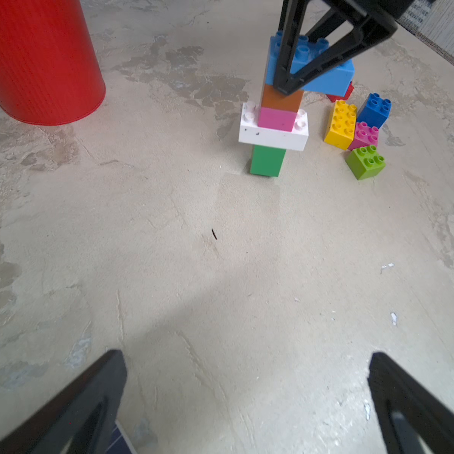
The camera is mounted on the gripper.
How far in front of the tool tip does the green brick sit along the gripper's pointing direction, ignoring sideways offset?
Approx. 0.201 m
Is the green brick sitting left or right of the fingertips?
Right
